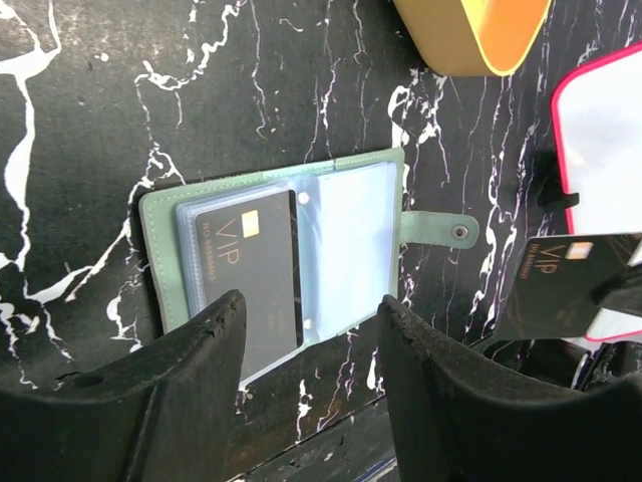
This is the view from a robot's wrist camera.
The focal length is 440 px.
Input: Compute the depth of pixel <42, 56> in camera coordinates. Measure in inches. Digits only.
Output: 5.3
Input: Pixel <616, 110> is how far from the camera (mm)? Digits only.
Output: 357
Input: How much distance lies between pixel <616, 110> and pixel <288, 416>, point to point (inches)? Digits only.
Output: 13.9
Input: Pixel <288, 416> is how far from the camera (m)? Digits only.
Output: 0.254
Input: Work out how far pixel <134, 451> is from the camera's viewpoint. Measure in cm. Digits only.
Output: 5.8
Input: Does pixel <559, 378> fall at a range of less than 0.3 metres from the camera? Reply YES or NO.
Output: NO
